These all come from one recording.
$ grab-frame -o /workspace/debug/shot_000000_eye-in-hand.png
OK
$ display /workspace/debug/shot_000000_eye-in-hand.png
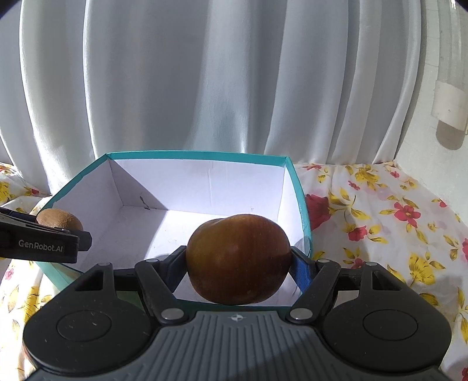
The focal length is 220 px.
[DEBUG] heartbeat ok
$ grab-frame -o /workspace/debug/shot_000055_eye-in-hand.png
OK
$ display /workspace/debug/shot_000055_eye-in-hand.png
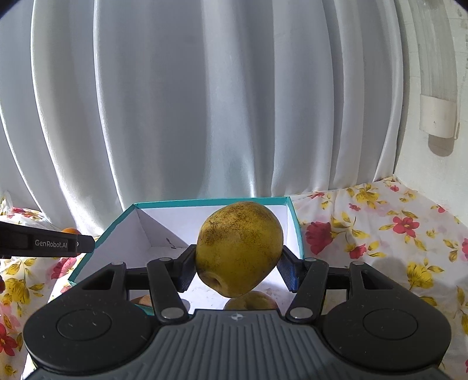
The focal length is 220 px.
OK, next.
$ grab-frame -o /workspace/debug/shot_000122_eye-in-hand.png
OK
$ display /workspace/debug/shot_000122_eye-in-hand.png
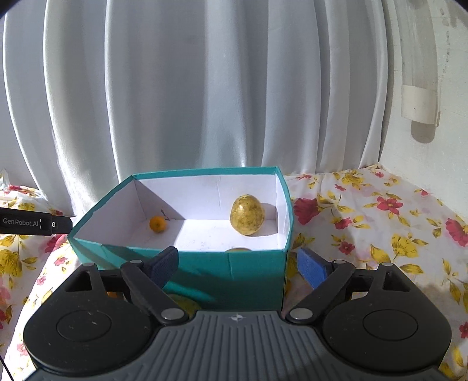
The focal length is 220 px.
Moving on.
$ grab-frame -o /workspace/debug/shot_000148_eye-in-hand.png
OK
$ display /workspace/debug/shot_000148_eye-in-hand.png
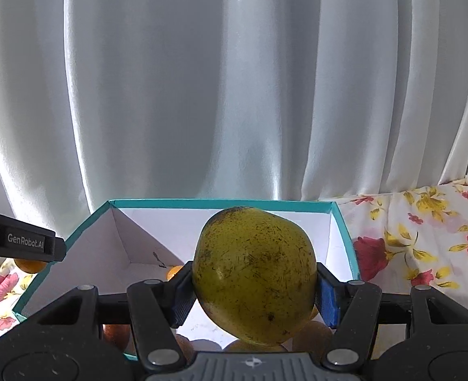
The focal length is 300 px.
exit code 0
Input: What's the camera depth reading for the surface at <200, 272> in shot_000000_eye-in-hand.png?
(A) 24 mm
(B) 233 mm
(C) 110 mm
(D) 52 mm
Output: C
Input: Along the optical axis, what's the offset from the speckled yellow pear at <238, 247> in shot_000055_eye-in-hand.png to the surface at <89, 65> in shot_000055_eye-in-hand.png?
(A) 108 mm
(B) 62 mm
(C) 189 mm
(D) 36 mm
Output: C
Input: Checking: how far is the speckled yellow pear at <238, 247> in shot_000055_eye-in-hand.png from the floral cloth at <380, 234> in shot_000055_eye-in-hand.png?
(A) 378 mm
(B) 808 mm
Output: A
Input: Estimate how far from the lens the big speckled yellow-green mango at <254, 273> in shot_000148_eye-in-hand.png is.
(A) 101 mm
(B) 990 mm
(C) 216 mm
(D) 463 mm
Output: A
